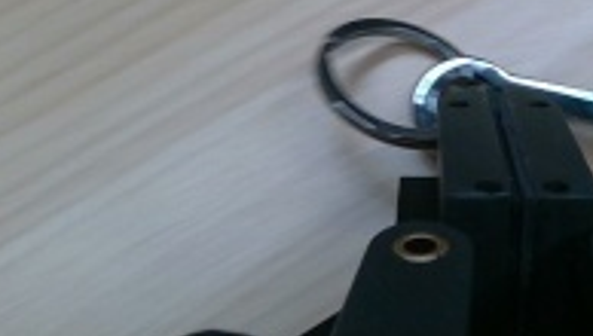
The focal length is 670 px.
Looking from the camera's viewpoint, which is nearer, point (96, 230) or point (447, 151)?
point (447, 151)

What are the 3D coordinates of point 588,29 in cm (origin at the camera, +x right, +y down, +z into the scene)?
(5.5, -2.6, 11.7)

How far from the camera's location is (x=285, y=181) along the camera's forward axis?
11.9 centimetres

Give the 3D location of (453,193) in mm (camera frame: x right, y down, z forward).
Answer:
(18, 3, 74)

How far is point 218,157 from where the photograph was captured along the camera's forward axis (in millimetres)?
124

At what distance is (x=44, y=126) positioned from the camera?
13.3cm

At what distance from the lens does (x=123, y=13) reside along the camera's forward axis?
0.139m

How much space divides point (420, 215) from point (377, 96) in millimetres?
43

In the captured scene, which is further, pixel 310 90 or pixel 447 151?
pixel 310 90

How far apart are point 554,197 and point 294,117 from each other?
0.061 meters

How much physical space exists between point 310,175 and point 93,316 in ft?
0.135

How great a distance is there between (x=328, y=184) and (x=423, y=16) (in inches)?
1.50

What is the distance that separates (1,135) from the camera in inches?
5.28

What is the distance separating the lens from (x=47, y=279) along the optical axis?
12.2 centimetres

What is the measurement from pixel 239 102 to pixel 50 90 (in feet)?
0.121

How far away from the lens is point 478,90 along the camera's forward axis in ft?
0.314

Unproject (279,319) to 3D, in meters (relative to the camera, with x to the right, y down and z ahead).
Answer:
(-0.002, 0.024, 0.111)

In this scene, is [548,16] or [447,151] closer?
[447,151]

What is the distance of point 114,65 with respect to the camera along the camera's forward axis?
0.135 metres

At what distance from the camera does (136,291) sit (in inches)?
4.64

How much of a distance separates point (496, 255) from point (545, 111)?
1.00 inches
